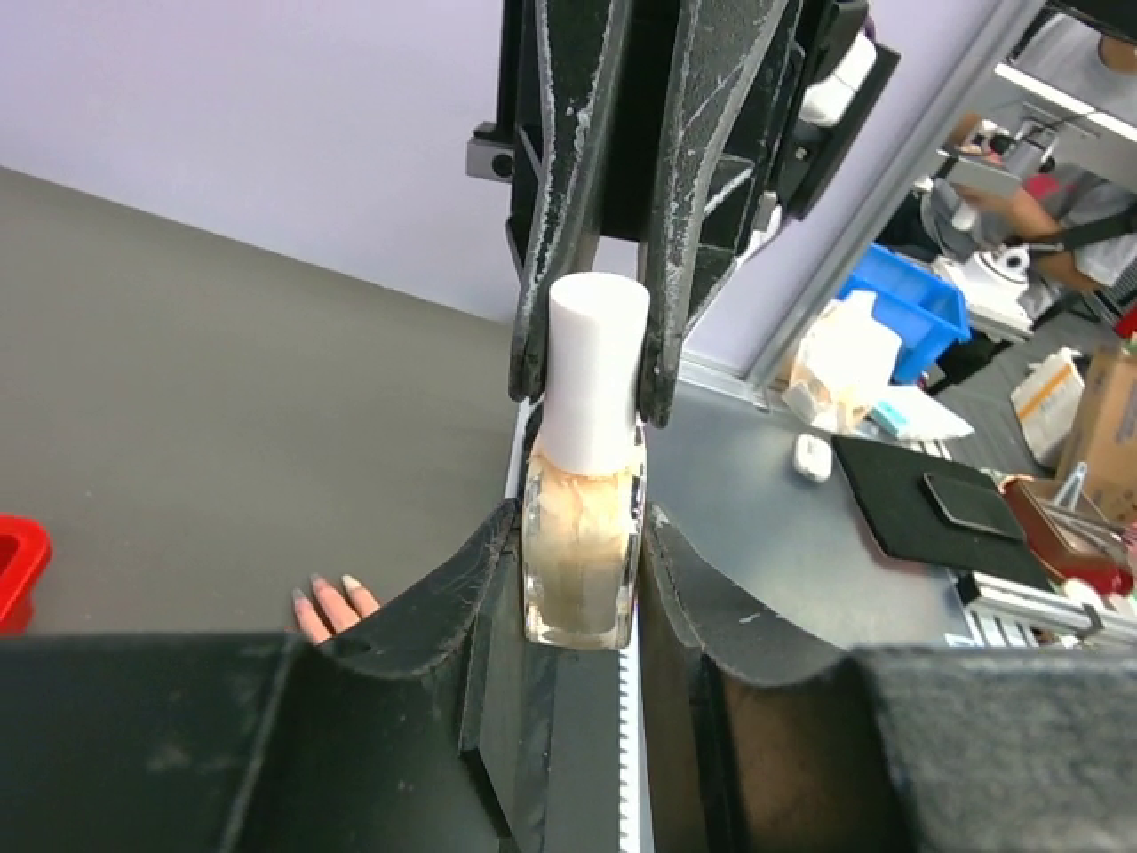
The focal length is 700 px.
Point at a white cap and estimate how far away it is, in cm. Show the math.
Pixel: (597, 310)
Opposite edges: (588, 475), (601, 273)
Size in the image = √((601 − 588)² + (475 − 273)²) = 202 px
Real size ≈ 3.2 cm
Distance = focal length × real size / size in the image = 700 × 3.2 / 202 = 11.1 cm
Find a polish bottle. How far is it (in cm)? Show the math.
Pixel: (587, 480)
Opposite edges: (568, 648), (606, 275)
Size in the image = √((606 − 568)² + (648 − 275)²) = 375 px
Real size ≈ 6.5 cm
Distance = focal length × real size / size in the image = 700 × 6.5 / 375 = 12.1 cm
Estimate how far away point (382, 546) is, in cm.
55.8
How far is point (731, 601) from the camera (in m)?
0.091
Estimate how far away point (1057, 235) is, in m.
1.215
